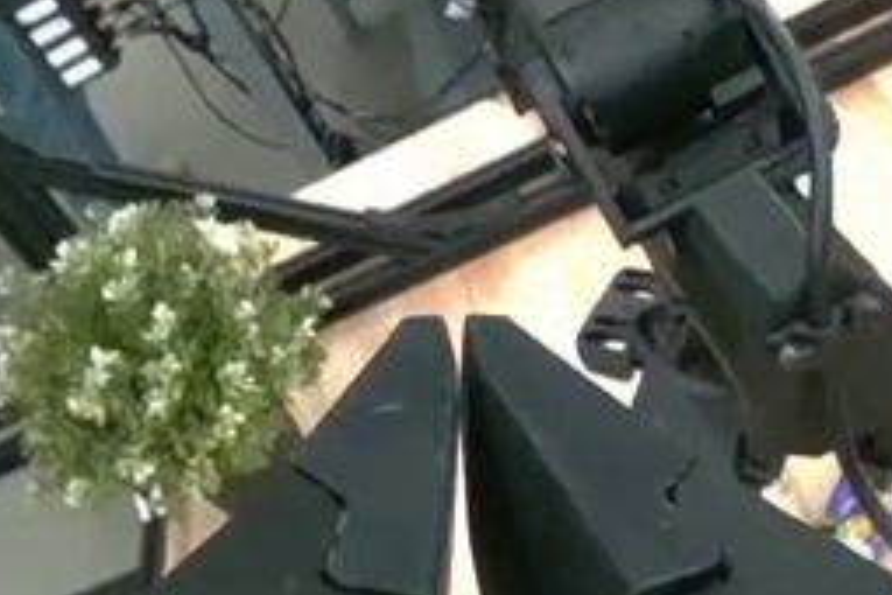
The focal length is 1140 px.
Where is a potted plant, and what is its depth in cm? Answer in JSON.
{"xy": [152, 341], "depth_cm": 58.3}
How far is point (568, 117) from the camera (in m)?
0.391
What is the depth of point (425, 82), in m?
2.616
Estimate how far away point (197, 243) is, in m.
0.626
